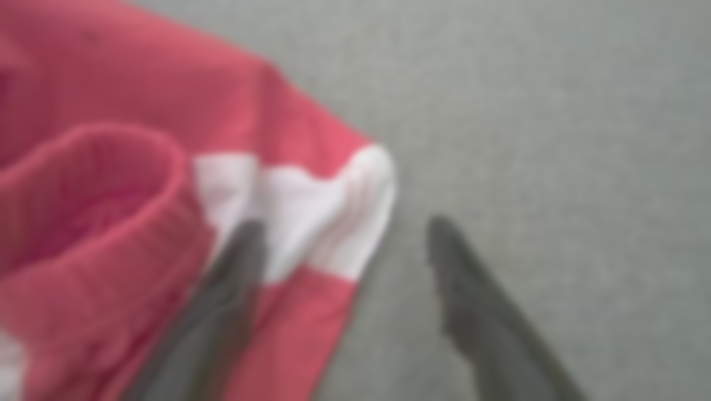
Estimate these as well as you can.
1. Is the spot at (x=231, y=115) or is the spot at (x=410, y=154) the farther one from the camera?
The spot at (x=410, y=154)
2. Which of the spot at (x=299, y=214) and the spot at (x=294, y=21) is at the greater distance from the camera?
The spot at (x=294, y=21)
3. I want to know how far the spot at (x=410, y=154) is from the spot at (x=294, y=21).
8.1cm
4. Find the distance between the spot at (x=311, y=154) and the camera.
12.0cm
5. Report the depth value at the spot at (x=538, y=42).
17.9cm
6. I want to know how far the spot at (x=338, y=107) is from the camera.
14.6cm
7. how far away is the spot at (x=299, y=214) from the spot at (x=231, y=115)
3.2cm
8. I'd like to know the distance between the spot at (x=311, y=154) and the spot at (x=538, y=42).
12.3cm
